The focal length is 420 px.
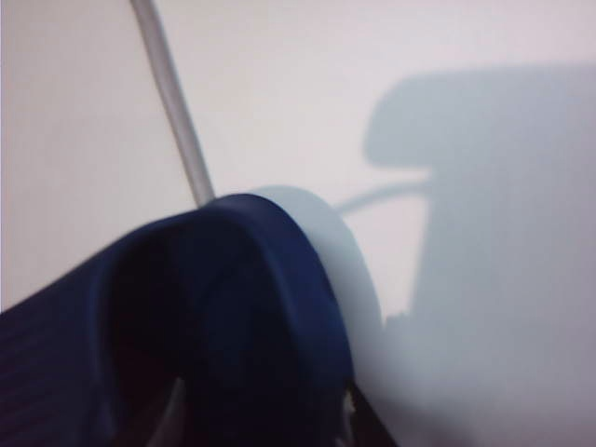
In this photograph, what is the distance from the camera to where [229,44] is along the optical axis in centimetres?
17.6

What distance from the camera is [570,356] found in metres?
0.113

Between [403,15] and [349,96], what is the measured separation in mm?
31

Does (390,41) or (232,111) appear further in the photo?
(232,111)

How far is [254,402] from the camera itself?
139mm

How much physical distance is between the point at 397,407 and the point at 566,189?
0.082m

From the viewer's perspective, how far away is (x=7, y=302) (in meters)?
0.251

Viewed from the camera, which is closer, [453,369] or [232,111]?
[453,369]

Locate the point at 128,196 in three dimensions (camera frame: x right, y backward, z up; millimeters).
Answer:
(-83, -203, 12)

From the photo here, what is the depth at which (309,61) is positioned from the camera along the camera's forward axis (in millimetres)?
157

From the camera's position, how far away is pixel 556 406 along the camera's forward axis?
0.113m

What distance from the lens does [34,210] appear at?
24.1 cm

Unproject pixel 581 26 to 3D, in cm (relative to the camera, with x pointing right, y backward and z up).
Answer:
(7.6, -11.6, 5.4)

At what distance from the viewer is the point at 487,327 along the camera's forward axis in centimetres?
12.3

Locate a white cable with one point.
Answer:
(172, 103)

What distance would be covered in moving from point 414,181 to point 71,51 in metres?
0.204

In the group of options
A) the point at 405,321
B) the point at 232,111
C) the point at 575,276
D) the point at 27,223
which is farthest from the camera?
the point at 27,223

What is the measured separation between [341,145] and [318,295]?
5.4 centimetres
